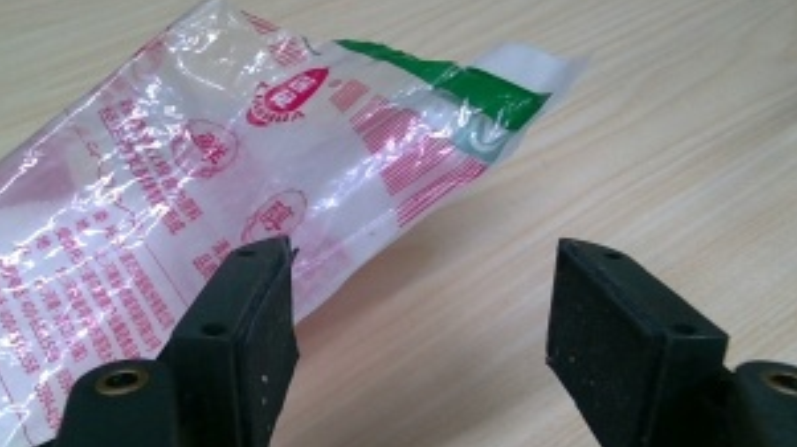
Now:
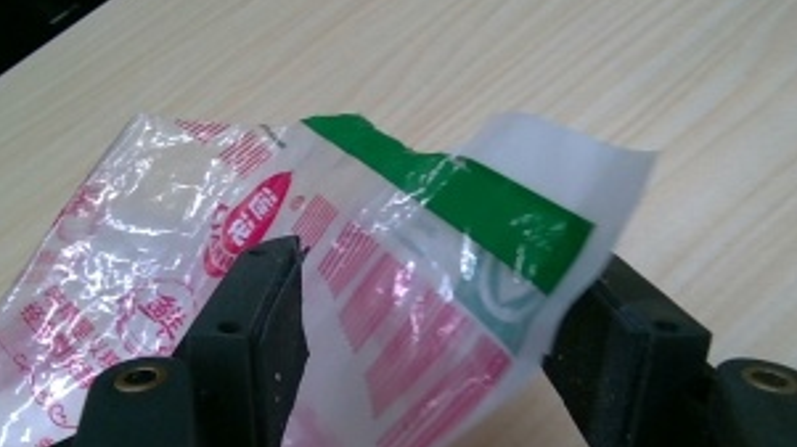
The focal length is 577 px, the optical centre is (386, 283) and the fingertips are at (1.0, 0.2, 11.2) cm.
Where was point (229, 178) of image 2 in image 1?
[272, 66]
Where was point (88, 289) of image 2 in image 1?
[152, 112]
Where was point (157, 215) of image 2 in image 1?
[216, 74]
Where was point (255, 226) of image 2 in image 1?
[296, 96]
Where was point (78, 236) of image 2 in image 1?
[151, 71]
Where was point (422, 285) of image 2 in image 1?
[430, 128]
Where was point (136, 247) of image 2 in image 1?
[195, 91]
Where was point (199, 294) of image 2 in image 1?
[243, 138]
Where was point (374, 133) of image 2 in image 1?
[396, 51]
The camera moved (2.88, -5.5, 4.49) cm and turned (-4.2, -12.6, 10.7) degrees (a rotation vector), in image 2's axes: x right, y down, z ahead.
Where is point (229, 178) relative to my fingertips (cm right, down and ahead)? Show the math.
Same point in image 1: (272, 66)
Lens distortion: small
Corrected for the turn = (272, 66) rotated by (4.2, 12.6, -10.7) degrees = (356, 36)
Parallax in y = 36 - 178 = -142 px
Pixels from centre = 36 - 283 = -247 px
Depth = (focal length * move down - pixels from centre * move ahead) / parallax = (577 * (-5.5) - (-247) * 4.49) / (-142) = (-3173.5 - (-1109.03)) / (-142) = -2064.47 / (-142) = 14.5 cm
Right of the camera = (x - centre x) * depth / focal length = (229 - 386) * 14.5 / 577 = -3.9 cm
Down from the camera = (y - centre y) * depth / focal length = (178 - 283) * 14.5 / 577 = -2.6 cm
Offset = (right, down, depth) - fingertips = (-3.9, -2.6, 14.5) - (1.0, 0.2, 11.2) = (-4.9, -2.8, 3.3) cm
Between the fingers? no
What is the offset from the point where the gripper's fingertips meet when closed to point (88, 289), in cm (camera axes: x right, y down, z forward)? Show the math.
Same point in image 1: (152, 112)
Lens distortion: small
Corrected for the turn = (152, 112) rotated by (4.2, 12.6, -10.7) degrees = (256, 111)
Parallax in y = 111 - 289 = -178 px
Pixels from centre = 111 - 283 = -172 px
Depth = (focal length * move down - pixels from centre * move ahead) / parallax = (577 * (-5.5) - (-172) * 4.49) / (-178) = (-3173.5 - (-772.28)) / (-178) = -2401.22 / (-178) = 13.5 cm
Right of the camera = (x - centre x) * depth / focal length = (88 - 386) * 13.5 / 577 = -7.0 cm
Down from the camera = (y - centre y) * depth / focal length = (289 - 283) * 13.5 / 577 = 0.1 cm
Offset = (right, down, depth) - fingertips = (-7.0, 0.1, 13.5) - (1.0, 0.2, 11.2) = (-8.0, -0.1, 2.3) cm
Between the fingers? no
